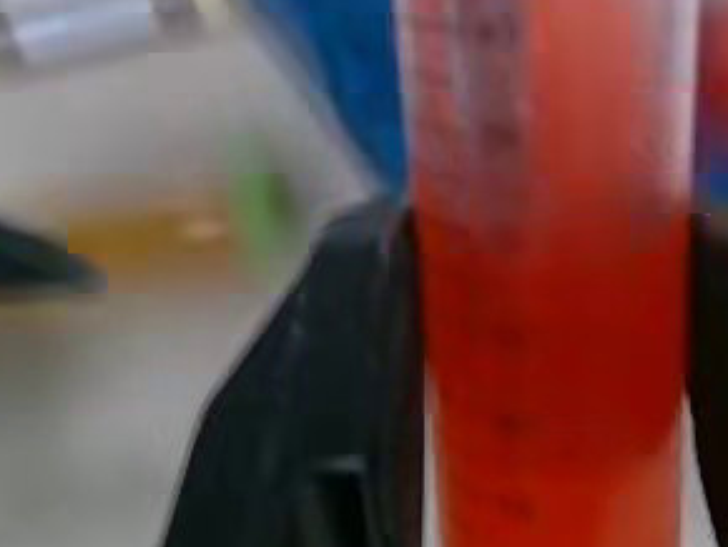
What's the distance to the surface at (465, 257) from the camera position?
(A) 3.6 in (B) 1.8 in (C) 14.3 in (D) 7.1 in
A
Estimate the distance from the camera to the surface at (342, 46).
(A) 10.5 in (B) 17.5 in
A
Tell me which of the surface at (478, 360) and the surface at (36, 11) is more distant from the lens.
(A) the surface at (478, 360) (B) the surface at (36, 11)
B
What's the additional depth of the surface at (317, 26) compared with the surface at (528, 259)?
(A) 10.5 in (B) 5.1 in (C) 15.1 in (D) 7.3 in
D
